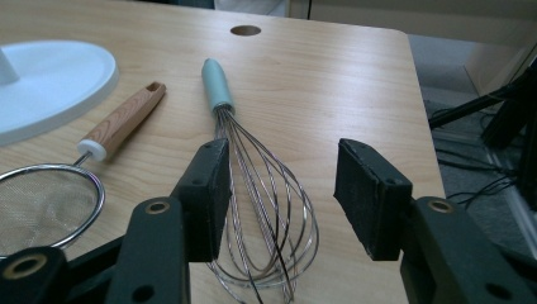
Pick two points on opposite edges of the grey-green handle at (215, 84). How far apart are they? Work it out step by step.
True span ~ 2.0 cm
Edge pixels: (205, 87), (226, 81)
Span in the image = sqrt((226 - 205)**2 + (87 - 81)**2) = 22 px
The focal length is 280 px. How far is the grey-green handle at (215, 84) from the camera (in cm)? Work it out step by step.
Distance = focal length * true span / span in the image = 280 * 2.0 / 22 = 25.5 cm
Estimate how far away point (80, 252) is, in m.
0.163
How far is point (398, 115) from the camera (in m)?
0.272
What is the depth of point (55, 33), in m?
0.414
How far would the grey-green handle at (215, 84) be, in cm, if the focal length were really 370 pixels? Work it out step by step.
Distance = focal length * true span / span in the image = 370 * 2.0 / 22 = 33.6 cm
